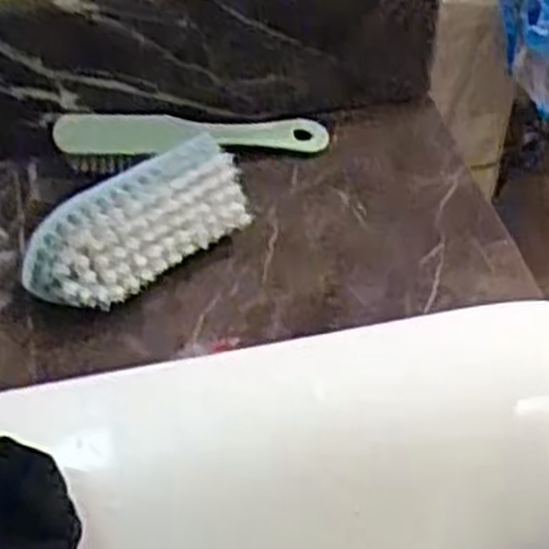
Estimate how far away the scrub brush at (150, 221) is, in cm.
51.4
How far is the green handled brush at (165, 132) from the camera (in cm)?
59.4
